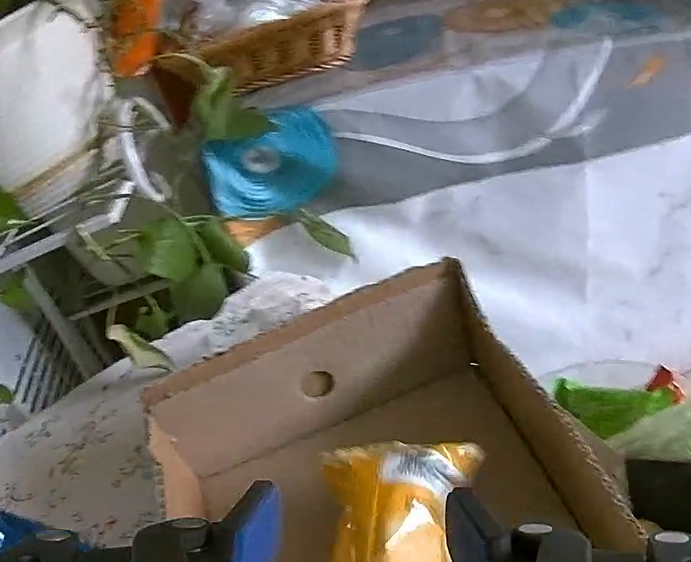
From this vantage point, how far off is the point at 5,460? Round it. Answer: roughly 47 centimeters
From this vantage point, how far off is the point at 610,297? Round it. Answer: roughly 59 centimeters
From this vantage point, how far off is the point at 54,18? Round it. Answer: roughly 39 centimeters
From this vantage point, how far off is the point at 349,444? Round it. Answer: roughly 36 centimeters
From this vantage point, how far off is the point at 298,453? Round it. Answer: roughly 36 centimeters
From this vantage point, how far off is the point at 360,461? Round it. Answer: roughly 28 centimeters
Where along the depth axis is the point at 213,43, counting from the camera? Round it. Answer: roughly 48 centimeters
